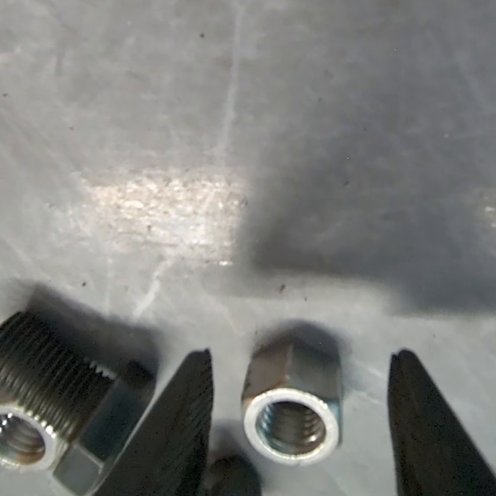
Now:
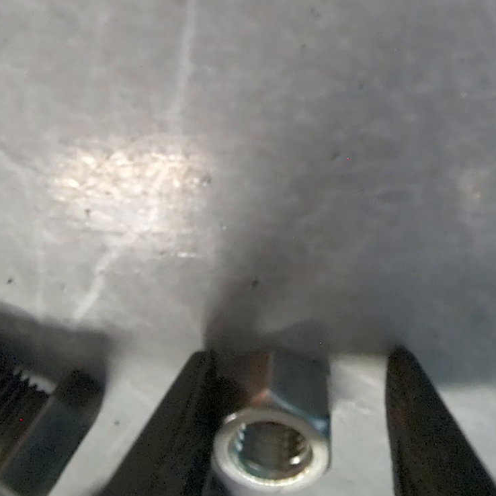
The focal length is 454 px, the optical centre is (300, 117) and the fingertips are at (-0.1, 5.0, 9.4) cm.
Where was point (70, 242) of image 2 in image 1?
[134, 252]
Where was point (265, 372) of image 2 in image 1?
[285, 362]
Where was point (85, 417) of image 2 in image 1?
[144, 397]
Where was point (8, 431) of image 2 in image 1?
[83, 407]
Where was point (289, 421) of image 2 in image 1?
[307, 402]
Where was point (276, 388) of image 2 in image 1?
[294, 376]
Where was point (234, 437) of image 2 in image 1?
[260, 415]
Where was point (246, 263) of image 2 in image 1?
[275, 271]
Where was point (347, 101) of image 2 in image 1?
[355, 140]
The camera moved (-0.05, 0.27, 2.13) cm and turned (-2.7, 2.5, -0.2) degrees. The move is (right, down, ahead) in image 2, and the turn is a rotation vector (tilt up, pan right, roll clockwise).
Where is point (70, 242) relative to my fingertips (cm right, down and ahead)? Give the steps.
In image 1: (134, 252)
Lens distortion: small
Corrected for the turn = (134, 252) rotated by (2.7, -2.5, 0.2) degrees = (113, 230)
Disparity in x = 113 − 70 = 43 px
Pixels from centre = 113 − 300 = -187 px
Depth = (focal length × move right − pixels from centre × move ahead) ÷ disparity = (454 × (-0.05) − (-187) × 2.13) ÷ 43 = (-22.7 − (-398.31)) ÷ 43 = 375.61 ÷ 43 = 8.7 cm
Right of the camera = (x − centre x) × depth ÷ focal length = (70 − 300) × 8.7 ÷ 454 = -4.4 cm
Down from the camera = (y − centre y) × depth ÷ focal length = (242 − 117) × 8.7 ÷ 454 = 2.4 cm
Offset = (right, down, depth) − fingertips = (-4.4, 2.4, 8.7) − (-0.1, 5.0, 9.4) = (-4.3, -2.6, -0.7) cm
Between the fingers? no
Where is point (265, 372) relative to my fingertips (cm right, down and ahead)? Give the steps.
In image 1: (285, 362)
Lens distortion: small
Corrected for the turn = (285, 362) rotated by (2.7, -2.5, 0.2) degrees = (265, 335)
Disparity in y = 335 − 372 = -37 px
Pixels from centre = 335 − 117 = 218 px
Depth = (focal length × move down − pixels from centre × move ahead) ÷ disparity = (454 × 0.27 − 218 × 2.13) ÷ (-37) = (122.58 − 464.34) ÷ (-37) = -341.76 ÷ (-37) = 9.2 cm
Right of the camera ≈ -0.7 cm
Down from the camera ≈ 4.9 cm
Offset = (right, down, depth) − fingertips = (-0.7, 4.9, 9.2) − (-0.1, 5.0, 9.4) = (-0.6, -0.1, -0.2) cm
Between the fingers? yes
